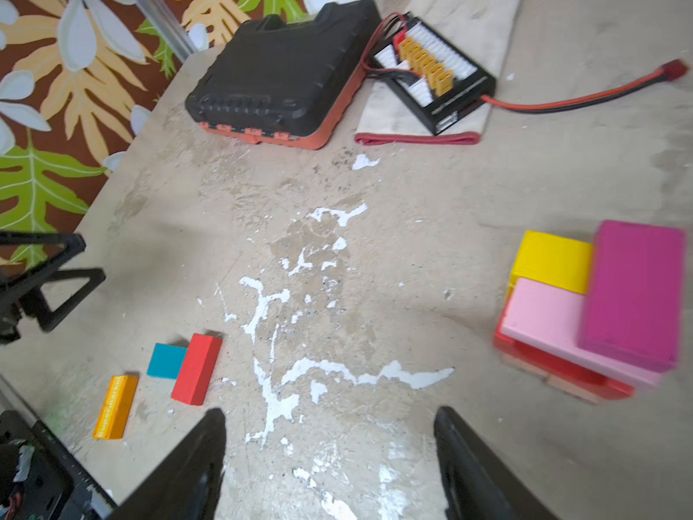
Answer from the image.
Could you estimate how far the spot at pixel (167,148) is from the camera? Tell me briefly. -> Along the camera's viewing axis, the spot at pixel (167,148) is 52.2 centimeters out.
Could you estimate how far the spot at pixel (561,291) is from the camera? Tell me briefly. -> Along the camera's viewing axis, the spot at pixel (561,291) is 15.9 centimeters out.
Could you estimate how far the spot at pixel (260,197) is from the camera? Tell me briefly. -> Along the camera's viewing axis, the spot at pixel (260,197) is 36.8 centimeters out.
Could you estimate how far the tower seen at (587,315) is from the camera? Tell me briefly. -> Along the camera's viewing axis, the tower seen at (587,315) is 13.9 centimeters out.
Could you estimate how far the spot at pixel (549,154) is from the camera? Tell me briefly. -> Along the camera's viewing axis, the spot at pixel (549,154) is 25.8 centimeters out.
